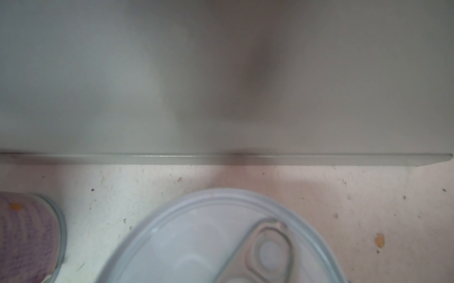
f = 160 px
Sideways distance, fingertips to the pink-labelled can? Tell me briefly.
For the pink-labelled can: 11 cm left.
